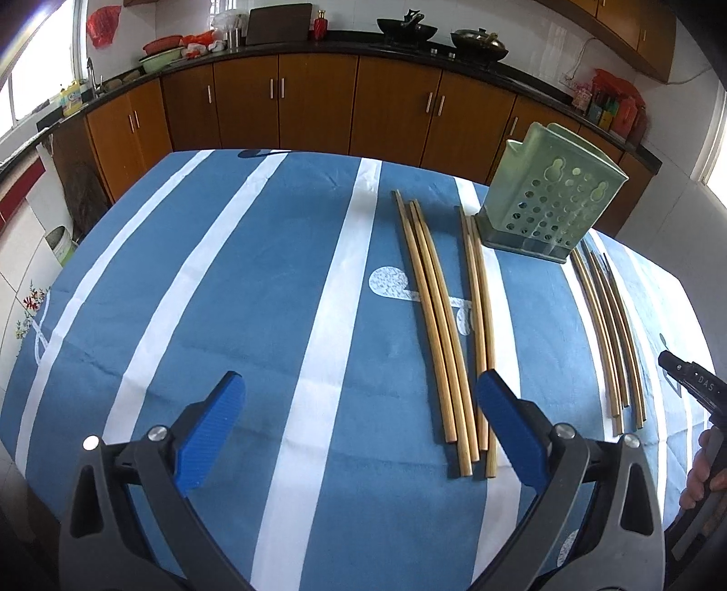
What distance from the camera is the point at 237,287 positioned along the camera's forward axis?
0.20 m

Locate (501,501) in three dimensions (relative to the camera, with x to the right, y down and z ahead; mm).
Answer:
(89, 131, 126)

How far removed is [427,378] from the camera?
0.18 metres

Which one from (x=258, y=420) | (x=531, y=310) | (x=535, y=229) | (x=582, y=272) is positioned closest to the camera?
(x=258, y=420)

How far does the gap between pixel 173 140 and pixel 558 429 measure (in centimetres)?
196.8

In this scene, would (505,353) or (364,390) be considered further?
(505,353)

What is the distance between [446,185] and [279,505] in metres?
0.37

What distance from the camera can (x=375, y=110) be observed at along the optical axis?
3.625ft

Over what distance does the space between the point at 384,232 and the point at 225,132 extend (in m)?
1.50

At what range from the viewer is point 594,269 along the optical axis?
279mm

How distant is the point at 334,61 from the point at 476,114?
2.302ft

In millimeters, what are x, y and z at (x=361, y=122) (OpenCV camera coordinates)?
(-7, -843, 1162)

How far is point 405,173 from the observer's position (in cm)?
33.7

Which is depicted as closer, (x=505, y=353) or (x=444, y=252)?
(x=505, y=353)

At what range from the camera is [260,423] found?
5.76 inches

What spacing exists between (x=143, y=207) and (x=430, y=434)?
38.3cm

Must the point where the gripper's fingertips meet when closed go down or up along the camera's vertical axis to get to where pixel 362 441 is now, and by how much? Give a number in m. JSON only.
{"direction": "down", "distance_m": 0.050}

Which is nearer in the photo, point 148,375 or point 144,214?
point 148,375

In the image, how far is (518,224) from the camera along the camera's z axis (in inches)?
9.62

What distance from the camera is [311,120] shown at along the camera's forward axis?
1.17m

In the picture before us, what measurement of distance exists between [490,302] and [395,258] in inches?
3.64

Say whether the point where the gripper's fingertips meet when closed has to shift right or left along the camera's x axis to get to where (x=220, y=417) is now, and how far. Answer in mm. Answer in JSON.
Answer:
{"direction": "left", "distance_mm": 51}

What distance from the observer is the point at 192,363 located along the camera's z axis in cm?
16.1

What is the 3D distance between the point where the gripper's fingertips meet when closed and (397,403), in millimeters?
52

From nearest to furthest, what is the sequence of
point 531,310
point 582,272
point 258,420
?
point 258,420
point 531,310
point 582,272

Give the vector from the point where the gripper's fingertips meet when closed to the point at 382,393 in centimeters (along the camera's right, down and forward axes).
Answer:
(1.3, 2.6, 3.8)

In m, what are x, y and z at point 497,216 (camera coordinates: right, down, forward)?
(0.135, -0.080, 0.247)
